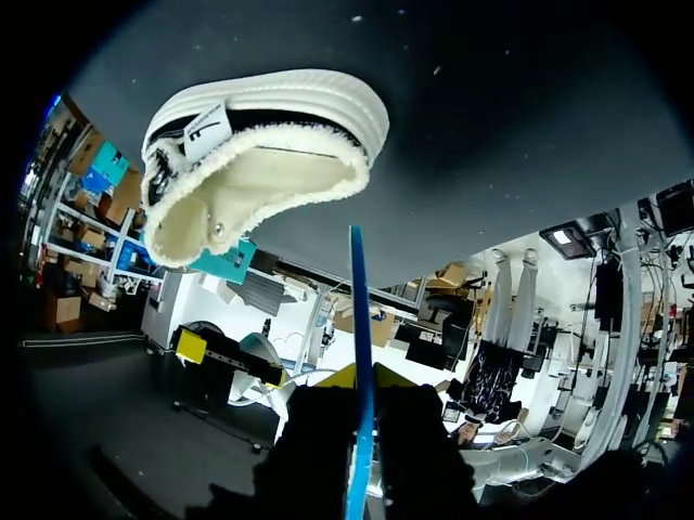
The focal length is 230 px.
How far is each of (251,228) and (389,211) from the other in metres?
0.141

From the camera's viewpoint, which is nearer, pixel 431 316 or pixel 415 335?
pixel 431 316

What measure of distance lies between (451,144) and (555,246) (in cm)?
98.3

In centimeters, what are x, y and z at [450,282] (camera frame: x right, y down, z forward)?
(76.8, 4.2, 187.5)

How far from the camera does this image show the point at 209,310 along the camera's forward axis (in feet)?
10.210

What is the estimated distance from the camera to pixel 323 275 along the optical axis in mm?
1440

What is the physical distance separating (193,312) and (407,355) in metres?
3.531

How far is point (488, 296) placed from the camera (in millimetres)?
2515

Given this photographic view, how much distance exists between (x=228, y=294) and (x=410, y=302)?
2884mm

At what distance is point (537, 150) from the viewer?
8.6 cm

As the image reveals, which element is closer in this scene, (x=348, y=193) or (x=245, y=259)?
(x=348, y=193)

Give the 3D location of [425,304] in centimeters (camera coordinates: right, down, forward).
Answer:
(74.4, 32.3, 258.4)

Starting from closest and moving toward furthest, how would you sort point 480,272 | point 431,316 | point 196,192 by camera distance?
point 196,192 < point 480,272 < point 431,316

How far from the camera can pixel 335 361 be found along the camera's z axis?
3106 mm

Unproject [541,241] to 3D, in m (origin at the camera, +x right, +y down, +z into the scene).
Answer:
(1.284, -0.260, 1.243)

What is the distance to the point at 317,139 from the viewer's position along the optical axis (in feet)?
0.296

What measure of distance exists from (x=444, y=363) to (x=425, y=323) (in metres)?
0.598

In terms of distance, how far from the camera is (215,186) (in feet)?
0.530

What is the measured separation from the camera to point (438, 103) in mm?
90

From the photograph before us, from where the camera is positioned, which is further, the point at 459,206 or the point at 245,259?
the point at 245,259

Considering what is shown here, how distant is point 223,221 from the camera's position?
15.6 cm

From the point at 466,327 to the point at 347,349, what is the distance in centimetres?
170.9

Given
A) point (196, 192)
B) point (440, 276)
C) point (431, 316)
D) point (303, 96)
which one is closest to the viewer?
point (303, 96)
